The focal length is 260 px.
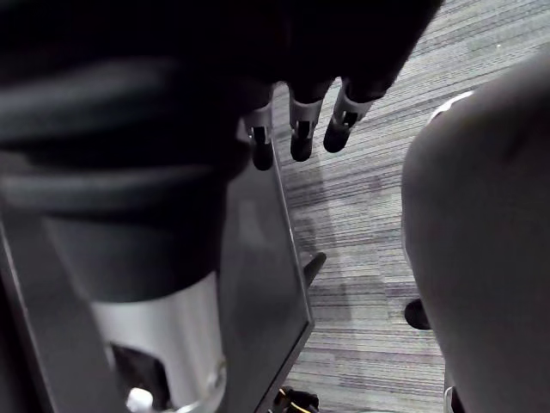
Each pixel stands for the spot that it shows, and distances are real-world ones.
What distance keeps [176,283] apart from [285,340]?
35.1 centimetres

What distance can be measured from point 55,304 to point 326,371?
0.767m

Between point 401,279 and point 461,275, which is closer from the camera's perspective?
point 461,275

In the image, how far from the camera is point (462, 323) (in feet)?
0.428

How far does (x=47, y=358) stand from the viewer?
162 mm

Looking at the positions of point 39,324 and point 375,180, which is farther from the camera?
point 375,180

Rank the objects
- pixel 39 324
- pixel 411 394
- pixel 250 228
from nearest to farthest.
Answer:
pixel 39 324 → pixel 250 228 → pixel 411 394

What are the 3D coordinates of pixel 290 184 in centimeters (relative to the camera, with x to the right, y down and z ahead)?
(6.6, -9.0, 72.7)

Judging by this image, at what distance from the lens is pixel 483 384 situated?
0.406ft

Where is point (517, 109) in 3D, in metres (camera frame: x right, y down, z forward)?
(0.109, -0.046, 0.111)

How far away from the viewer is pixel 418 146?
14.5cm

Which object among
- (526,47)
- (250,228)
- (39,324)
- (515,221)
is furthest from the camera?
(526,47)

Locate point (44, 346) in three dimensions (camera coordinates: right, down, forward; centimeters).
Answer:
(-13.9, 8.1, 16.2)

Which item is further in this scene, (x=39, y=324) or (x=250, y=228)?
(x=250, y=228)

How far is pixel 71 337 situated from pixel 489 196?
0.255 metres

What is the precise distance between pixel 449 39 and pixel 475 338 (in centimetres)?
65.1

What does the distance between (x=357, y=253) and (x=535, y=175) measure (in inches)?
23.26

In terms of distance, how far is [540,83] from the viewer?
0.110m

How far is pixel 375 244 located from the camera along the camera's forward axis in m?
0.650

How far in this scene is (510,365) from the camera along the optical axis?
4.48 inches

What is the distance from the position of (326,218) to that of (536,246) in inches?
23.30

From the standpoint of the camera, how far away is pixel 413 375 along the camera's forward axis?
25.64 inches

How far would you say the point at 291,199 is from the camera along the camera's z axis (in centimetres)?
72.9
